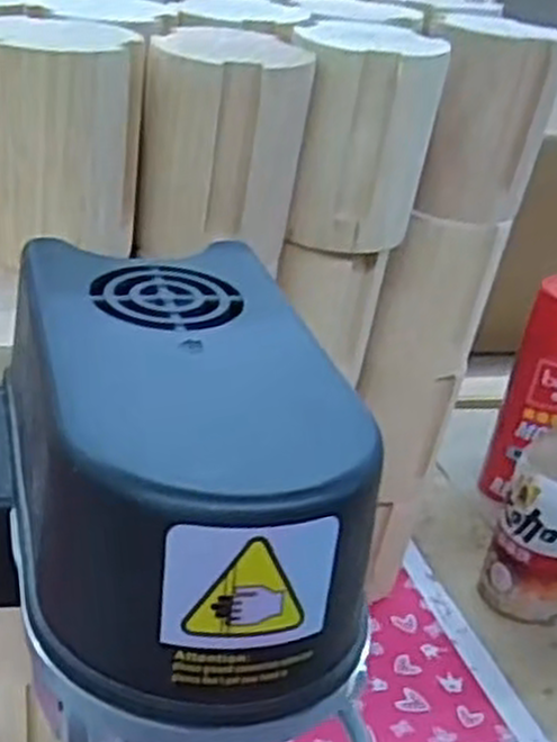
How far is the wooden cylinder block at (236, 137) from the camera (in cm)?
45.4
